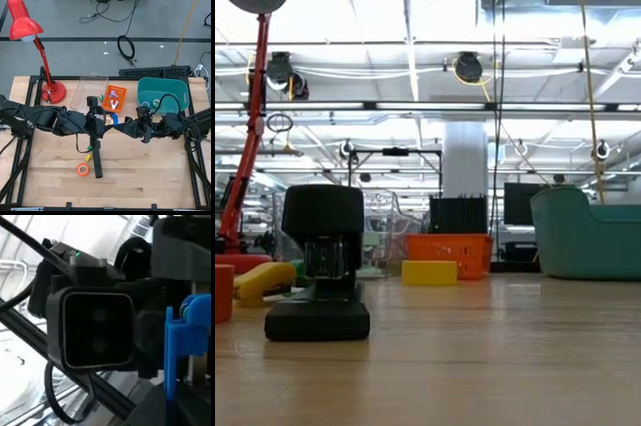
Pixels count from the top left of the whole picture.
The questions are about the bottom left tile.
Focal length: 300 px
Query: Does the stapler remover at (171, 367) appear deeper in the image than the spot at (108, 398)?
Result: No
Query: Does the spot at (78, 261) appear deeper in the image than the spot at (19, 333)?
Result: No
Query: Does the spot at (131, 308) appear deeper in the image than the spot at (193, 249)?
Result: Yes
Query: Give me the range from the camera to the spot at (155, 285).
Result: It's 183mm away.
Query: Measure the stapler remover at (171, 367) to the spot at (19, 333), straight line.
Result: roughly 619mm
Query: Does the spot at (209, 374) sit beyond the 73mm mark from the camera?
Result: Yes
